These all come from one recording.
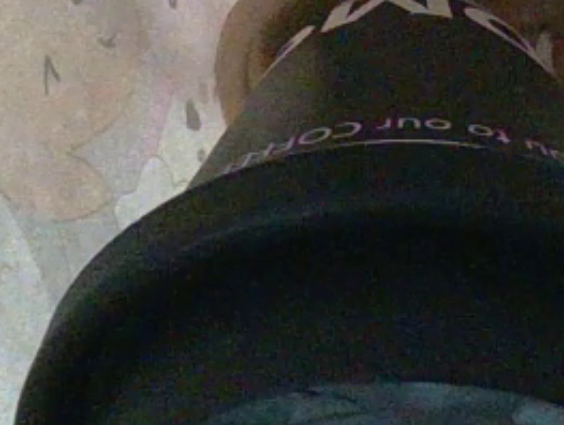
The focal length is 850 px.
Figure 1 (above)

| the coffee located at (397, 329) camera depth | 2.7 inches |
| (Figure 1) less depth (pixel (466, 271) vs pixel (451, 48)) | Pixel (466, 271) |
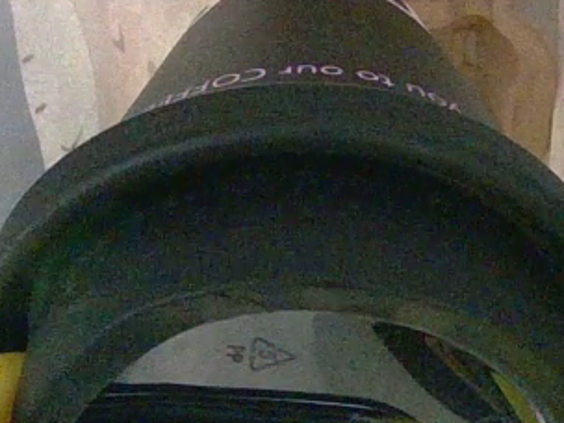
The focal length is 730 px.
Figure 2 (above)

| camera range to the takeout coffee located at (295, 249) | 2.7 inches |
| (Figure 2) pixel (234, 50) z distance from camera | 3.9 inches |
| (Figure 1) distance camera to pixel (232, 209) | 3.1 inches |
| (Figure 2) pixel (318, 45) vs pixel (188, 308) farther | Pixel (318, 45) |
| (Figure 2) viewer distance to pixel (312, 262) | 2.7 inches |
